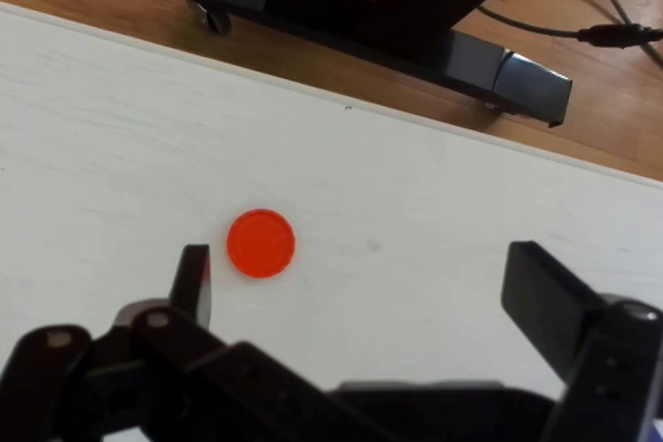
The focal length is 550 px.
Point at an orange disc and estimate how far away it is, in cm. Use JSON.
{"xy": [259, 234], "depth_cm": 25.6}
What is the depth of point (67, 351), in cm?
10.2
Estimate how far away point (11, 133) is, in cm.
24.9
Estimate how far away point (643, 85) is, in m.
1.020
